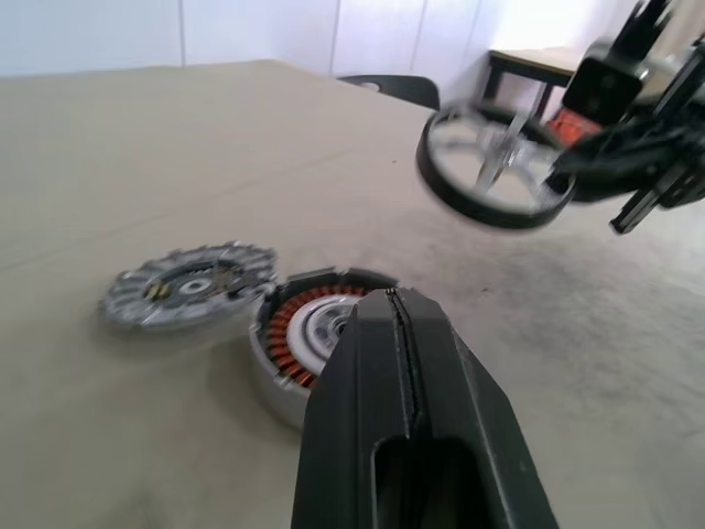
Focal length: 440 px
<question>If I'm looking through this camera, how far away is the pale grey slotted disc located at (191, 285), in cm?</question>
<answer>21.2 centimeters</answer>
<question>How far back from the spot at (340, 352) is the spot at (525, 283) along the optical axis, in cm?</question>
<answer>20.1 centimeters</answer>
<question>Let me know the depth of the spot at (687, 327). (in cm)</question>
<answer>25.8 centimeters</answer>
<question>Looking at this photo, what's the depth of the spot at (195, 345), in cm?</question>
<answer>19.7 centimeters</answer>
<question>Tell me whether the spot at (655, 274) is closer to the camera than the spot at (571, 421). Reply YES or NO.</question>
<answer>NO</answer>
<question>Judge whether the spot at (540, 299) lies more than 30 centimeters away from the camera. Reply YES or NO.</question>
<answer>NO</answer>
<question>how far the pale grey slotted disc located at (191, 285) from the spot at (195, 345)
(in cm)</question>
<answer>3.1 centimeters</answer>
